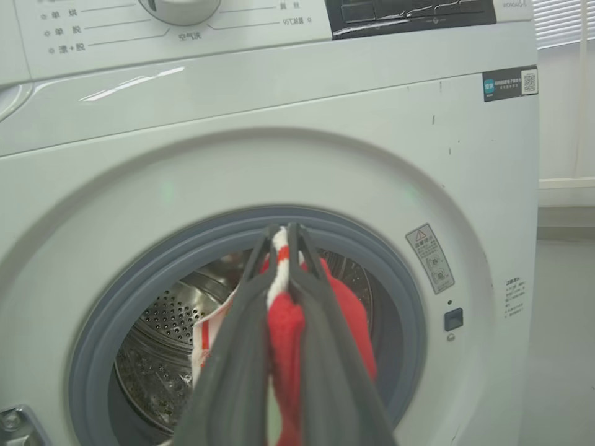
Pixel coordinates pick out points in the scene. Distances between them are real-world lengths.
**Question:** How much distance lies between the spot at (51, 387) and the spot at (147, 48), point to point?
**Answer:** Around 26.7 cm, point to point.

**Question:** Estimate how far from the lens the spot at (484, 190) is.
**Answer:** Roughly 28.4 cm from the viewpoint.

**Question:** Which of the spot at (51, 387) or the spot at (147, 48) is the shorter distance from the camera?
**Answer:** It looks like the spot at (147, 48) is nearer.

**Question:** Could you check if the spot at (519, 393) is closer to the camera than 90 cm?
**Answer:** Yes

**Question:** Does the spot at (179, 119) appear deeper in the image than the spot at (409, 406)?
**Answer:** No

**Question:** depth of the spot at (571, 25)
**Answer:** 136.2 cm.

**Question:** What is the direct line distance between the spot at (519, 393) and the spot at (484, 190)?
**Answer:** 28.8 cm

